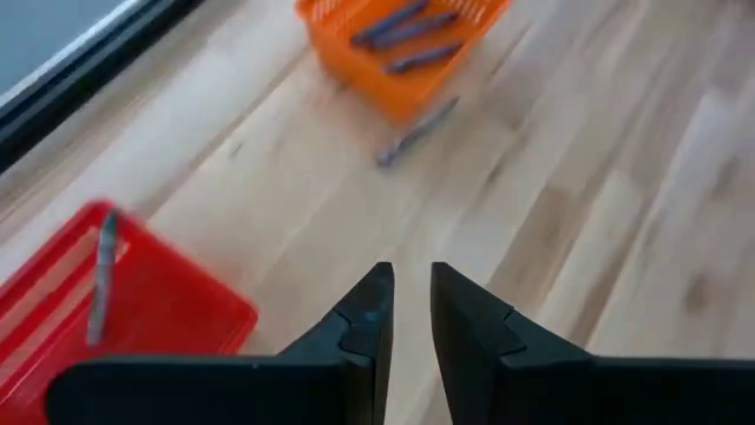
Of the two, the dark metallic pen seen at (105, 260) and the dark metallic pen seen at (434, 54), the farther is the dark metallic pen seen at (434, 54).
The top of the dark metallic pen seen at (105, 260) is 0.06 m above the tabletop.
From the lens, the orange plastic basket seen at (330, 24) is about 0.30 m away.
